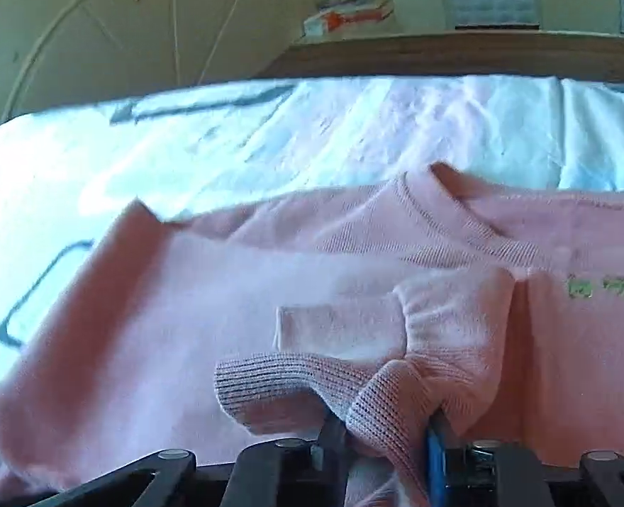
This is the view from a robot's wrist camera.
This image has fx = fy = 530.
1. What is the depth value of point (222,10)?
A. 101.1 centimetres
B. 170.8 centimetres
B
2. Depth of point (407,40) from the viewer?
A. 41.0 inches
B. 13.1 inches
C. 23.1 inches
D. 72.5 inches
D
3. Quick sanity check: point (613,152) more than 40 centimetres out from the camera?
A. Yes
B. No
B
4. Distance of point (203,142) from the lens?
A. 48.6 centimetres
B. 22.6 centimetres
A
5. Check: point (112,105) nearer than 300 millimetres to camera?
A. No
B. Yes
A
